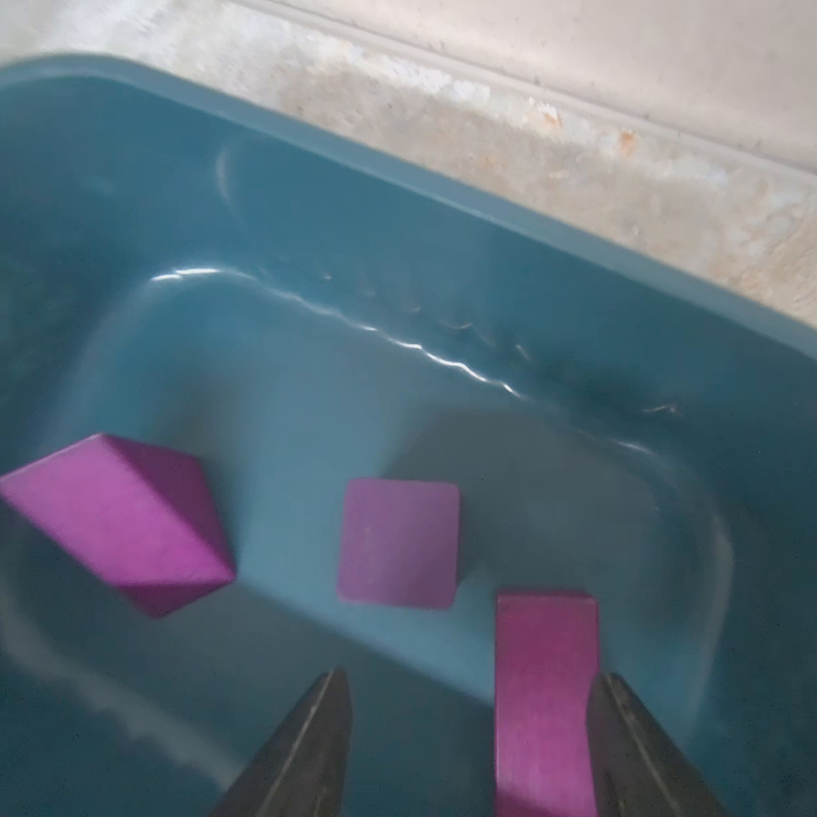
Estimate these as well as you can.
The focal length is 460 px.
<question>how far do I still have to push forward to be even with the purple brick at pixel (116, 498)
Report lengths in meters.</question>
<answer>The purple brick at pixel (116, 498) is 0.042 meters ahead.</answer>
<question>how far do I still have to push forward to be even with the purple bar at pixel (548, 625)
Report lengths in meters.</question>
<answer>The purple bar at pixel (548, 625) is 0.028 meters ahead.</answer>
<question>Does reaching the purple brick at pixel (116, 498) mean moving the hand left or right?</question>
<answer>The purple brick at pixel (116, 498)? left.</answer>
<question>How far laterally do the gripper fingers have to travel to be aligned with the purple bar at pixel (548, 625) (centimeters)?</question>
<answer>2.1 centimeters right.</answer>
